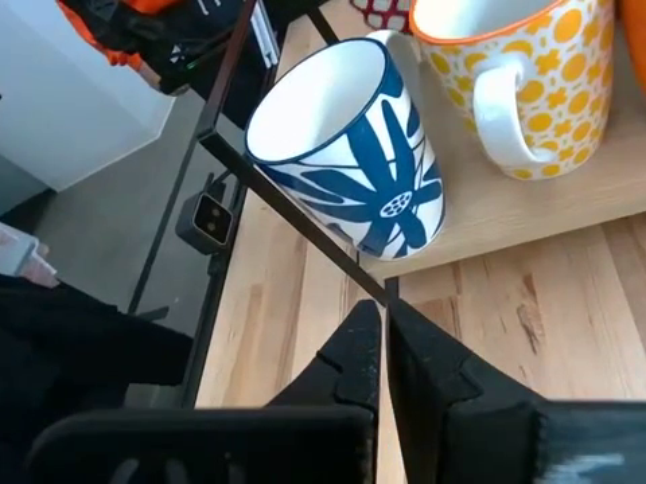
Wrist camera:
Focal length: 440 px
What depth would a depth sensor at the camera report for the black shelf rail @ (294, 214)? The range from the camera to the black shelf rail @ (294, 214) is 0.232 m.
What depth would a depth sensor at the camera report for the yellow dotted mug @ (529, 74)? The range from the camera to the yellow dotted mug @ (529, 74) is 0.179 m.
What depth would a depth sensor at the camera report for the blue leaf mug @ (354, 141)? The range from the camera to the blue leaf mug @ (354, 141) is 0.190 m.
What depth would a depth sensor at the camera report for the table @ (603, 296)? The range from the camera to the table @ (603, 296) is 0.235 m.
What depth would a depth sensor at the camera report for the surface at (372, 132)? The range from the camera to the surface at (372, 132) is 0.192 m.
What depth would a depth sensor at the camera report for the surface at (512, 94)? The range from the camera to the surface at (512, 94) is 0.166 m.
